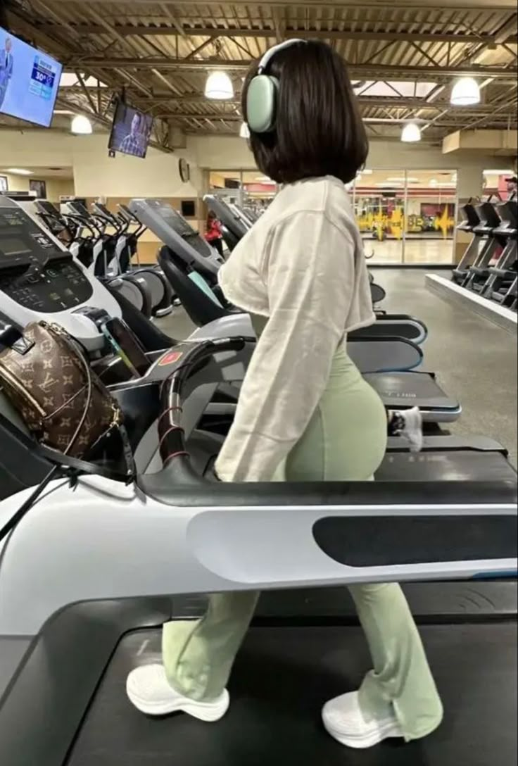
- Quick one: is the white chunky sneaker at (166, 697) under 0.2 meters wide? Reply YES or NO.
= YES
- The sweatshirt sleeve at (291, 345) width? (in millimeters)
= 139
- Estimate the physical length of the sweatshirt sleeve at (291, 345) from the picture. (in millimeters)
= 516
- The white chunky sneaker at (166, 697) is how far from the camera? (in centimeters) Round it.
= 233
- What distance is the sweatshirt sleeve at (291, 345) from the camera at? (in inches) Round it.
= 74
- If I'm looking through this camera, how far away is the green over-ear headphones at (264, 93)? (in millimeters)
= 1929
